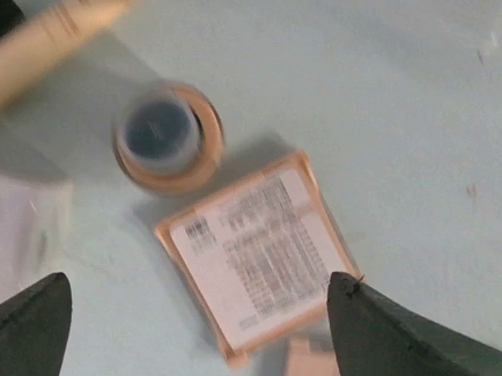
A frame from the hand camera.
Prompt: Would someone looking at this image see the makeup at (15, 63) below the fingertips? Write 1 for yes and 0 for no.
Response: 0.

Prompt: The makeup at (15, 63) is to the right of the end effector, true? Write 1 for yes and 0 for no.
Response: 0

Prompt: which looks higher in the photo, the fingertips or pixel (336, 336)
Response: In the photo, the fingertips appear higher than pixel (336, 336).

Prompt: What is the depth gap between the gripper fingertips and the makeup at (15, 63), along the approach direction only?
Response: 8.9 cm or so.

